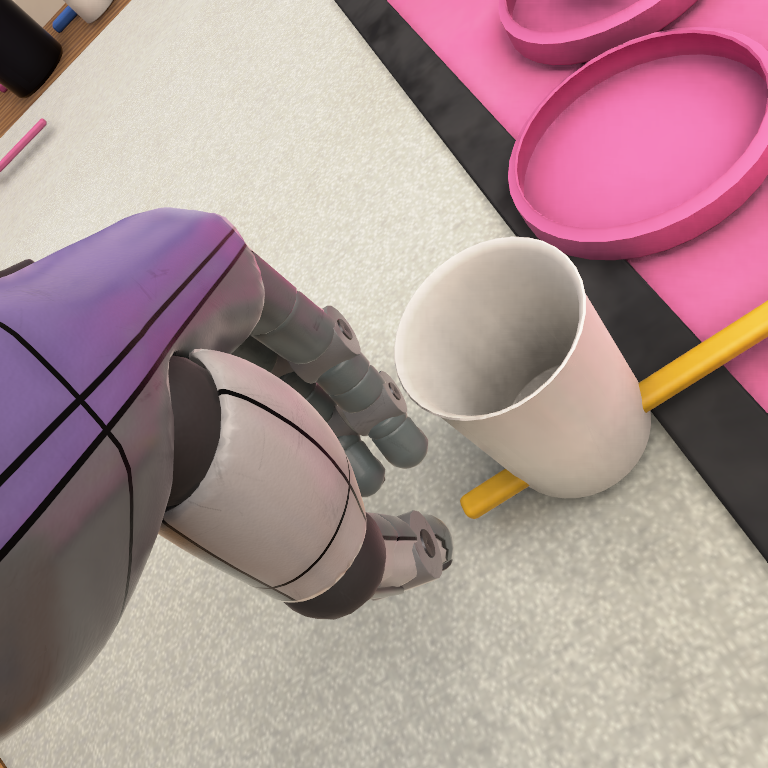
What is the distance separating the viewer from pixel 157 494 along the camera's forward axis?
0.252 feet

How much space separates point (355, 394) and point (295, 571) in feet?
0.26

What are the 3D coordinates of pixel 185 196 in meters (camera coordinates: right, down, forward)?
(-0.165, -0.156, 0.535)

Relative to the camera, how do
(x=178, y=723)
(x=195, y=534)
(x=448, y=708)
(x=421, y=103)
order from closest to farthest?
(x=195, y=534)
(x=448, y=708)
(x=178, y=723)
(x=421, y=103)

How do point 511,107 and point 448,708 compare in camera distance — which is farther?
point 511,107

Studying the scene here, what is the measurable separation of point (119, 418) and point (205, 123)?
56.9 centimetres

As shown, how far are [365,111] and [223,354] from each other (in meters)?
0.39

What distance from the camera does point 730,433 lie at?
0.22m

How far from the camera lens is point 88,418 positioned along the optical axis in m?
0.07

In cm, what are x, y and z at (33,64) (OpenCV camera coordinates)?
(-50.9, -46.4, 93.5)

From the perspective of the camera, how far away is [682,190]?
275 mm

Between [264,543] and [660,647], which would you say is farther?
[660,647]

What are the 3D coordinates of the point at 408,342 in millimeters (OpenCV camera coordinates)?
(8, -14, 214)

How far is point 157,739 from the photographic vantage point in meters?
0.31

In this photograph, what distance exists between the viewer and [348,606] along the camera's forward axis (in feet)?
0.38

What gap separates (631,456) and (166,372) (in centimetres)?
19.0

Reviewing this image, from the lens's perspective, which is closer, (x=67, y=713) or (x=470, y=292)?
(x=470, y=292)

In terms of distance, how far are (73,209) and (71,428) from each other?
0.69 metres

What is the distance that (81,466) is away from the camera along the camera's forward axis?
0.212ft

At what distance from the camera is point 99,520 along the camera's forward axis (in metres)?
0.07

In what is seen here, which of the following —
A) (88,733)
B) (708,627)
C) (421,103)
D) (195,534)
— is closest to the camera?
(195,534)

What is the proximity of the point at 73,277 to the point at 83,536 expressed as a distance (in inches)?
1.49

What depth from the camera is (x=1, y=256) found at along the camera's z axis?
2.361ft
